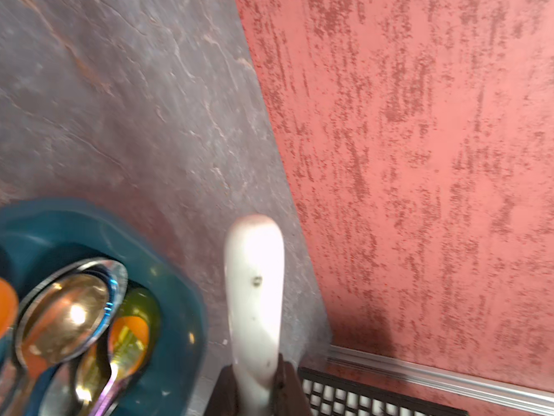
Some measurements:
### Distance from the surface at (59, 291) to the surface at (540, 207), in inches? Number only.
21.6

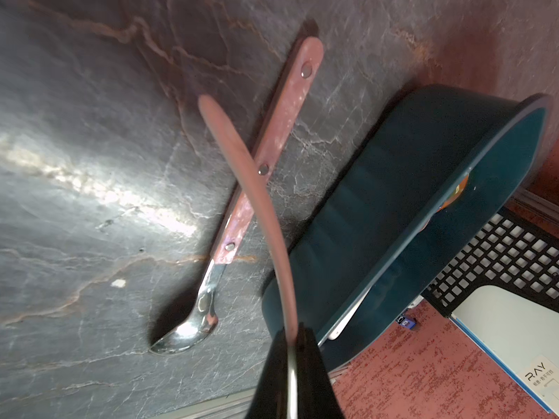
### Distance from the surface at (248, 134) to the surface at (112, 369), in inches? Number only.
6.7

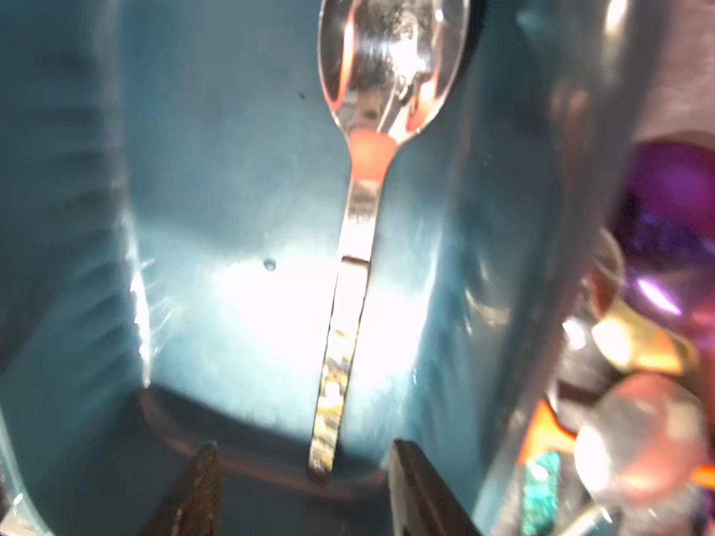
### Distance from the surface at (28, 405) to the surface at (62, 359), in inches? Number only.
0.7

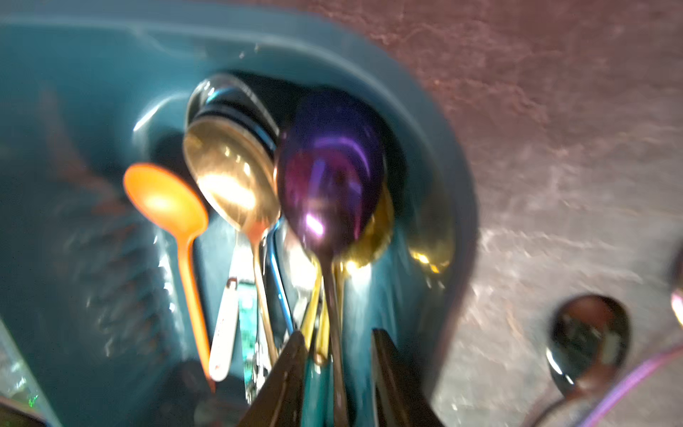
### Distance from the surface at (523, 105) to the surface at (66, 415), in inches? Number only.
10.0

